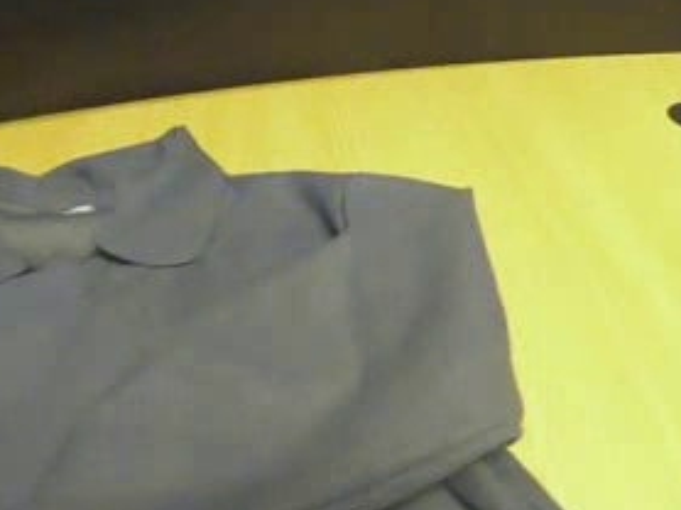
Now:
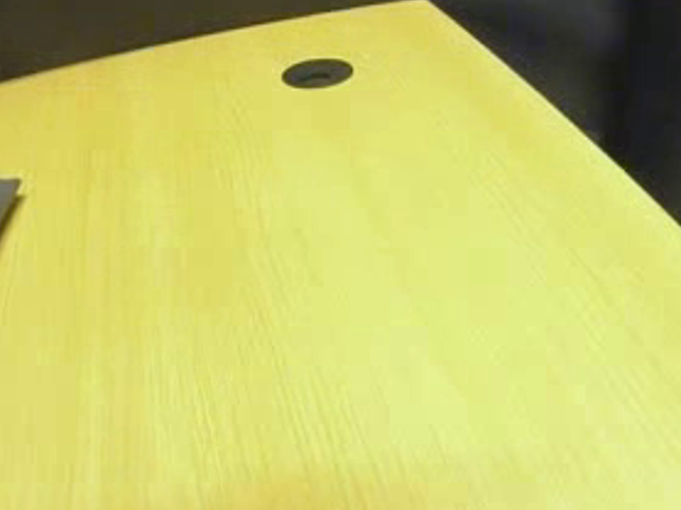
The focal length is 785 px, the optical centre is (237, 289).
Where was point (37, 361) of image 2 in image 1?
[596, 394]
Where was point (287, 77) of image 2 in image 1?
[673, 116]
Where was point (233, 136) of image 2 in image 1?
[655, 171]
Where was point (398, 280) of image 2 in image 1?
out of view
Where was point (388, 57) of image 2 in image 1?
out of view
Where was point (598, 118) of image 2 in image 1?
out of view
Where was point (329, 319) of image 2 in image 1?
out of view
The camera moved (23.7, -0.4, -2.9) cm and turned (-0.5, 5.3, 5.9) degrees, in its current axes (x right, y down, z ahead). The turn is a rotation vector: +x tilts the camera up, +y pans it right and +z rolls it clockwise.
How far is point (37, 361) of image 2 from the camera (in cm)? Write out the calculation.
Match in image 1: (596, 394)
Lens distortion: too large to triangulate
Depth by eye ~ 37.7 cm
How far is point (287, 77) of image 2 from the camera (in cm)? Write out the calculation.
Match in image 1: (673, 116)
Lens distortion: too large to triangulate
Depth by eye ~ 57.8 cm
